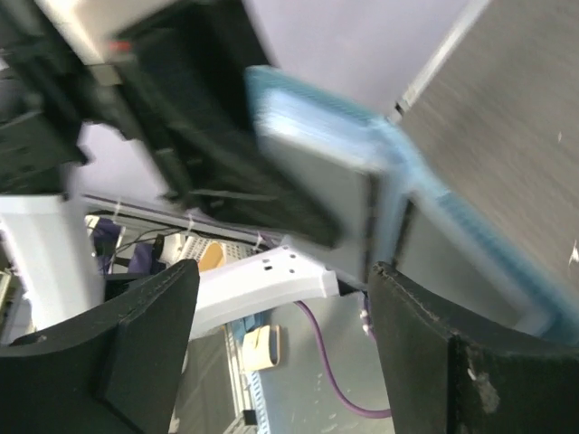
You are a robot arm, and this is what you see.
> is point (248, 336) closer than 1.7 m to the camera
Yes
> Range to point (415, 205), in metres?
0.138 m
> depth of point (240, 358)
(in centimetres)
86.4 cm
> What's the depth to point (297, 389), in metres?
0.662 m
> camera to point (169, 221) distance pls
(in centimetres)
68.5 cm
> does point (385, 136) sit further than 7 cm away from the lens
Yes
